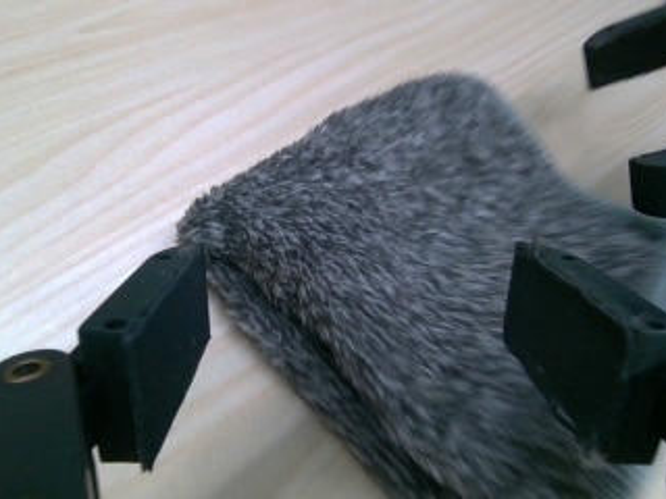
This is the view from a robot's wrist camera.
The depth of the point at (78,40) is 201 millimeters.
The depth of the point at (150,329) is 73 millimeters.
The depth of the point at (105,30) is 209 millimeters.
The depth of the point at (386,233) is 166 millimeters.
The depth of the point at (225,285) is 143 millimeters.
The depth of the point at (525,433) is 136 millimeters.
